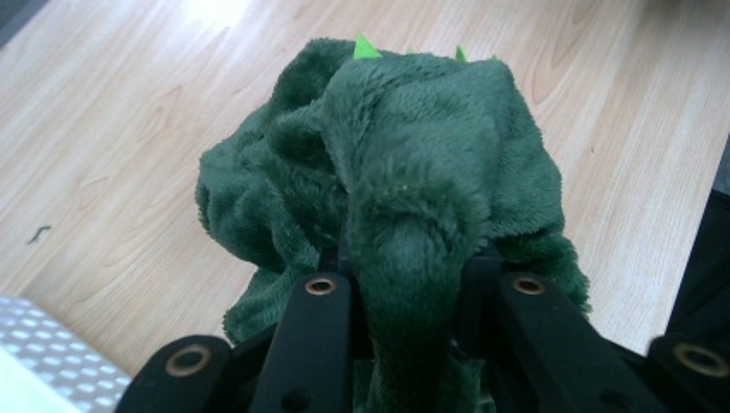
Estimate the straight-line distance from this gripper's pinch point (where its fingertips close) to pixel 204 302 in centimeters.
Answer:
20.5

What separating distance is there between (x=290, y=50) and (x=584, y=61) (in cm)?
24.6

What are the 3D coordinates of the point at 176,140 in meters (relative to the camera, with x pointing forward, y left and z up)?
(0.308, 0.156, 0.055)

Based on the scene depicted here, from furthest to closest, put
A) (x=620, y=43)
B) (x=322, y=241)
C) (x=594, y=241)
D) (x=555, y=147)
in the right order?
(x=620, y=43)
(x=555, y=147)
(x=594, y=241)
(x=322, y=241)

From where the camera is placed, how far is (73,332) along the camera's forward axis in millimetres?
259

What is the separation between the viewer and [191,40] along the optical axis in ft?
1.115

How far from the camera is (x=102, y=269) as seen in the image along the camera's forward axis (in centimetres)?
27.8

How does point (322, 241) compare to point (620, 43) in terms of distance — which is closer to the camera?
point (322, 241)

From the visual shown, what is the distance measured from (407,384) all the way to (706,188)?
30.2 cm

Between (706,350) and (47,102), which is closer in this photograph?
(706,350)

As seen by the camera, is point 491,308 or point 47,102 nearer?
point 491,308

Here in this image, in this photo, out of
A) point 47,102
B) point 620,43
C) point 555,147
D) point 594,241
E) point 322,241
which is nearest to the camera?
point 322,241

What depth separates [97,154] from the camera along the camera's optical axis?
0.310 meters

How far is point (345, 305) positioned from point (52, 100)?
398 millimetres

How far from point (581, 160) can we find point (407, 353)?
10.23 inches

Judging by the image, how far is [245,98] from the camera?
0.315 meters

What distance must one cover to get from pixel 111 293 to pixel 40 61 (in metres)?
0.244

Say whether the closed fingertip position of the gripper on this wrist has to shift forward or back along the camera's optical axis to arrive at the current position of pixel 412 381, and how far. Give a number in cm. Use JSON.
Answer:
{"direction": "back", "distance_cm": 3.6}

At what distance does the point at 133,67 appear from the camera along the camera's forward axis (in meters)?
0.336

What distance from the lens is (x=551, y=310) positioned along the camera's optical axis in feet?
0.210

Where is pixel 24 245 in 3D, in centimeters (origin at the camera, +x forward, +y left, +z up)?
(29.0, 26.6, -3.0)

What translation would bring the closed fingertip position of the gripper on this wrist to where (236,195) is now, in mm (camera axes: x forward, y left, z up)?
(15, 54, 11)

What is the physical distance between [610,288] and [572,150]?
0.102 meters

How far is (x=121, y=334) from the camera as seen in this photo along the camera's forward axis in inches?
10.32

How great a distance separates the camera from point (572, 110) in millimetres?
289

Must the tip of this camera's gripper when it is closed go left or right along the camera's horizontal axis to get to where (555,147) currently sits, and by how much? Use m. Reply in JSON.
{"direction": "right", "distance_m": 0.134}

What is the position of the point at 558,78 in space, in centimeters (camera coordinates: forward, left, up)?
(29.8, -15.5, 10.3)
